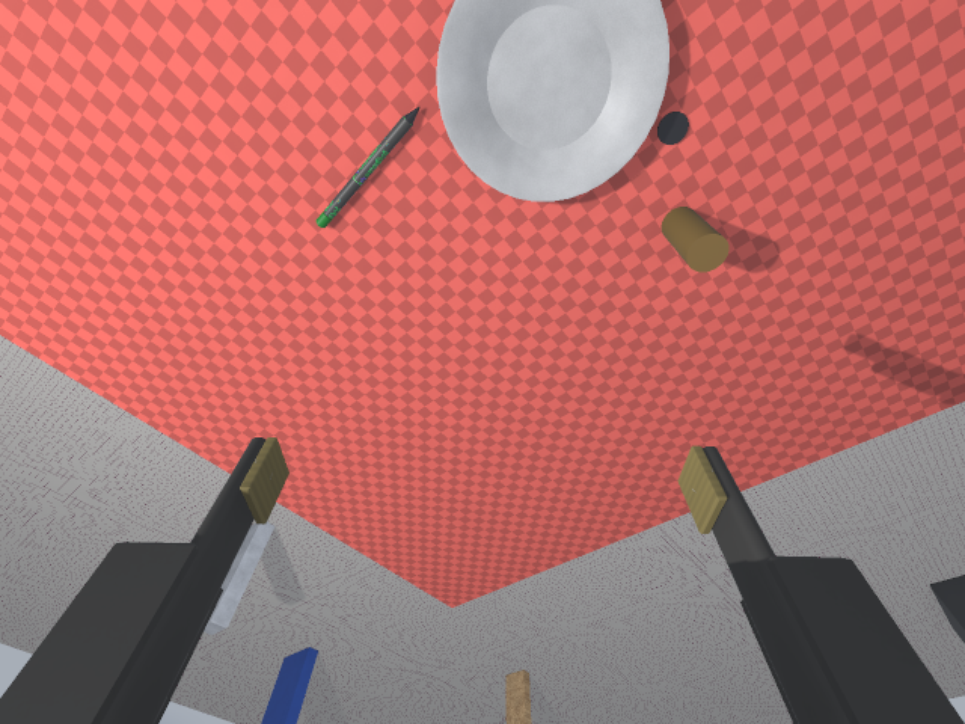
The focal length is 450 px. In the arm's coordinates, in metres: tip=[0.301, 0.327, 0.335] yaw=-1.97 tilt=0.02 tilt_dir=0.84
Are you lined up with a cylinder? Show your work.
Cylinder: pixel (694, 239)
Going straight down, the gripper lands at: (496, 173)
Gap right in the picture ≈ 0.140 m
Gap up in the picture ≈ -0.031 m
Picture right, in the arm's axes = (cos(yaw), sin(yaw)) = (cos(-1.97), sin(-1.97)) = (-0.389, -0.921)
Picture up, in the arm's axes = (-sin(yaw), cos(yaw)) = (0.921, -0.389)
Move = gap right * picture right + gap up * picture up = 0.140 * (-0.389, -0.921) + (-0.031) * (0.921, -0.389) = (-0.083, -0.117) m
New position = tip + move = (0.301, 0.327) + (-0.083, -0.117) = (0.218, 0.210) m
Length of the move = sqrt((-0.083)^2 + (-0.117)^2) = 0.143 m
Lined up (within 0.02 m)? 0.143 >= 0.02, so no
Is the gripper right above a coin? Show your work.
Coin: pixel (673, 127)
Going straight down, the gripper lands at: (496, 173)
Gap right in the picture ≈ 0.128 m
Gap up in the picture ≈ 0.031 m
Picture right, in the arm's axes = (cos(yaw), sin(yaw)) = (cos(-1.97), sin(-1.97)) = (-0.389, -0.921)
Picture up, in the arm's axes = (-sin(yaw), cos(yaw)) = (0.921, -0.389)
Move = gap right * picture right + gap up * picture up = 0.128 * (-0.389, -0.921) + 0.031 * (0.921, -0.389) = (-0.021, -0.130) m
New position = tip + move = (0.301, 0.327) + (-0.021, -0.130) = (0.280, 0.197) m
Length of the move = sqrt((-0.021)^2 + (-0.130)^2) = 0.132 m
Lined up (within 0.02 m)? 0.132 >= 0.02, so no
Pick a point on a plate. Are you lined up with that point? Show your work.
Plate: pixel (551, 89)
Going straight down, the gripper lands at: (496, 173)
Gap right in the picture ≈ 0.037 m
Gap up in the picture ≈ 0.054 m
Picture right, in the arm's axes = (cos(yaw), sin(yaw)) = (cos(-1.97), sin(-1.97)) = (-0.389, -0.921)
Picture up, in the arm's axes = (-sin(yaw), cos(yaw)) = (0.921, -0.389)
Move = gap right * picture right + gap up * picture up = 0.037 * (-0.389, -0.921) + 0.054 * (0.921, -0.389) = (0.035, -0.055) m
New position = tip + move = (0.301, 0.327) + (0.035, -0.055) = (0.336, 0.272) m
Length of the move = sqrt(0.035^2 + (-0.055)^2) = 0.065 m
Lined up (within 0.02 m)? 0.065 >= 0.02, so no
